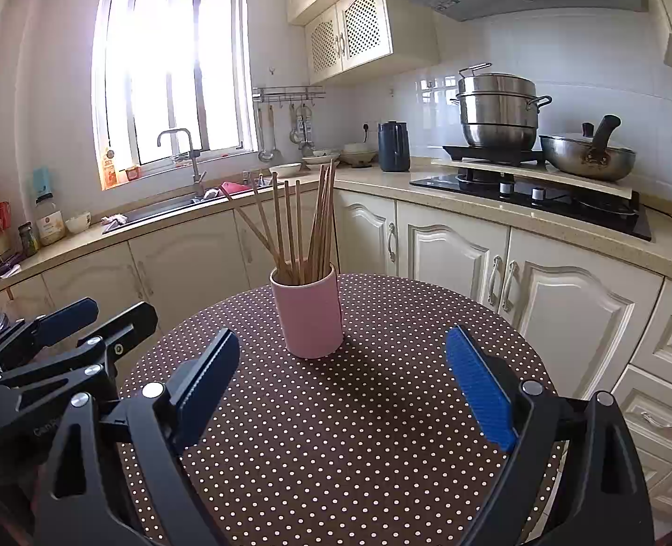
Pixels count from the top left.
Input: From the camera, how far is the cup at (311, 314)?
Output: Around 351 mm.
Input: checking depth order, pixel (338, 387) or pixel (452, 122) nearer the camera?
Output: Pixel (338, 387).
Input: Guess how far pixel (298, 178) is from the lens.
Output: Around 1363 mm.
Input: Is pixel (444, 308) nearer than 800 mm to the camera or not?
Output: Yes.
